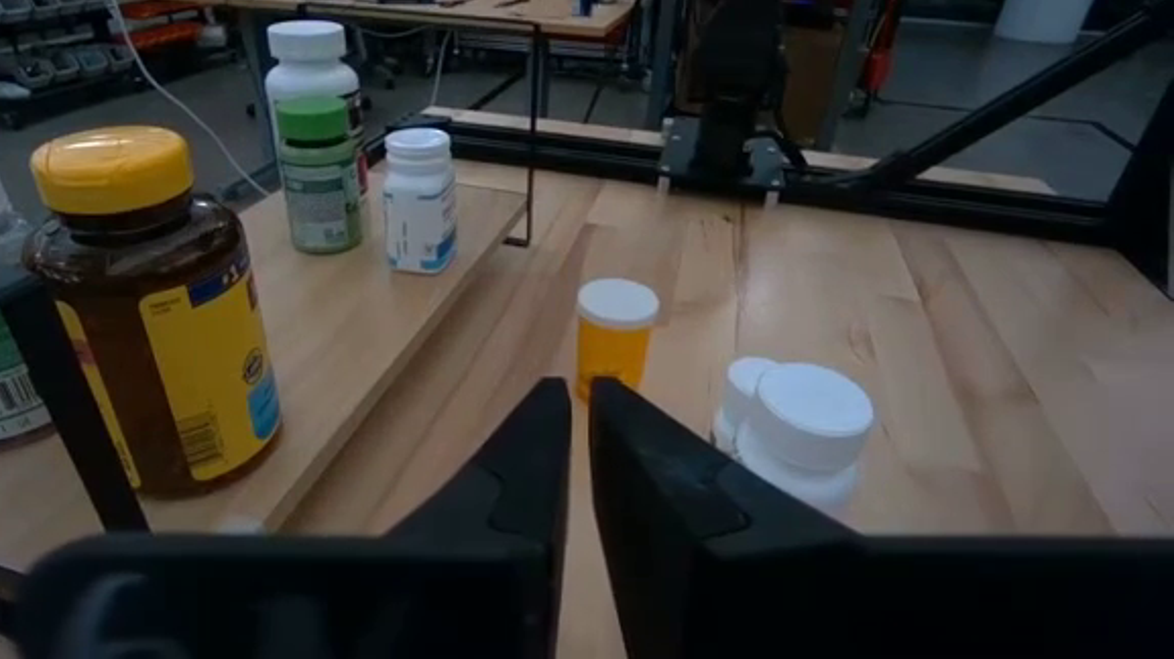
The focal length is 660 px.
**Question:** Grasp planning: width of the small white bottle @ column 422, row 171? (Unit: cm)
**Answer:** 4.4 cm.

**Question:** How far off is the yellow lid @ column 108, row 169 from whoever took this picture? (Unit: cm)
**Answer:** 20.8 cm.

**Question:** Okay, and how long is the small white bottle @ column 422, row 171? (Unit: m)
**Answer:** 0.089 m.

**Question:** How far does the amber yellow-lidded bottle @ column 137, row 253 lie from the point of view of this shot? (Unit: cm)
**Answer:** 21.9 cm.

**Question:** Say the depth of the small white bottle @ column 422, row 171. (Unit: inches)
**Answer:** 15.6 in.

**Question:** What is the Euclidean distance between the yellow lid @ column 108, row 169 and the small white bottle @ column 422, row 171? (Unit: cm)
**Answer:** 20.4 cm.

